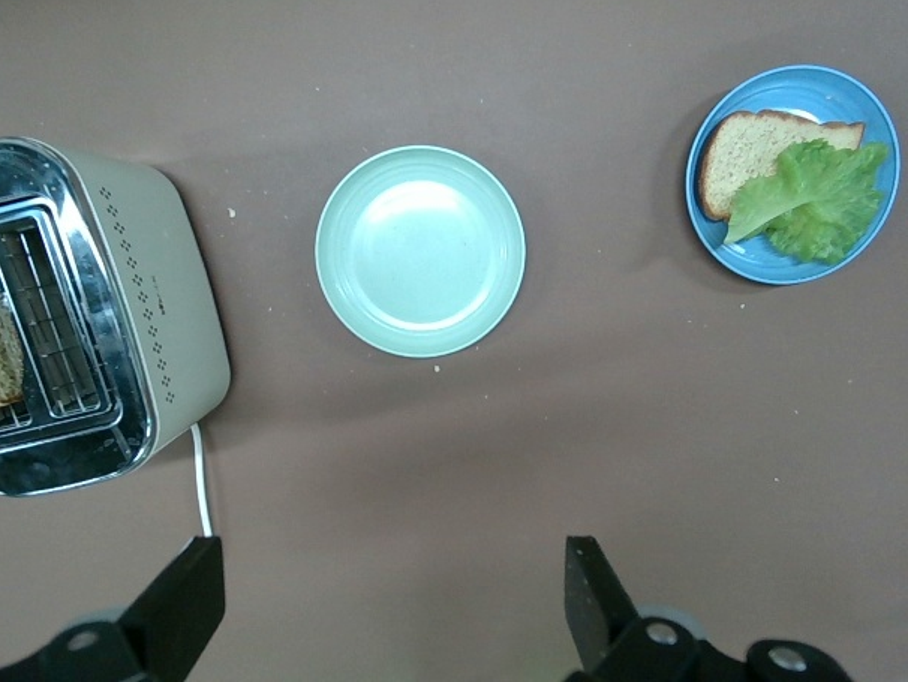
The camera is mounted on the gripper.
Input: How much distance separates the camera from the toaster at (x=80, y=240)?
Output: 39.2 centimeters.
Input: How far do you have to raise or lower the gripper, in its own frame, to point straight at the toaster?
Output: 10.2 centimeters up.
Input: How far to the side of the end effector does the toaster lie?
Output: 23.0 centimeters to the left.
